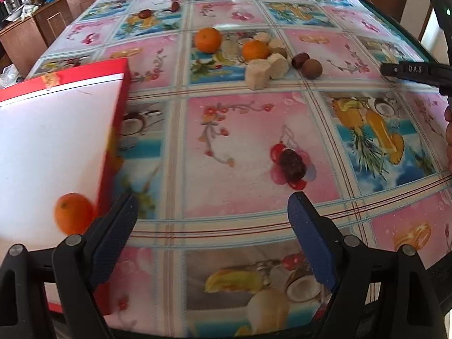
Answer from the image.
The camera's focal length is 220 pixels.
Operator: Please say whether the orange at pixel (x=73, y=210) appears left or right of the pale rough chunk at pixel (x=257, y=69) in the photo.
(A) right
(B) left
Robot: B
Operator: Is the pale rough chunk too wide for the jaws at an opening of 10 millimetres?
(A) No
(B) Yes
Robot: B
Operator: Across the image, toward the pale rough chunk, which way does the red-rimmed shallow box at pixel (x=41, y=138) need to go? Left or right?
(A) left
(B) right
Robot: B
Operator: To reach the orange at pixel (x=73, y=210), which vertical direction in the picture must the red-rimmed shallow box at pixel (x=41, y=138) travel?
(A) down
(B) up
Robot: A
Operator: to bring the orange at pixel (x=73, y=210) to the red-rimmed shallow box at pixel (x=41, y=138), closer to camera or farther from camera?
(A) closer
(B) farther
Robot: B
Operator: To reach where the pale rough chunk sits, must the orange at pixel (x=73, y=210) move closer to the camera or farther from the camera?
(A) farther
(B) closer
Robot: A
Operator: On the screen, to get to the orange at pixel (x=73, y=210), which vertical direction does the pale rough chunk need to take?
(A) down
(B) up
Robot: A
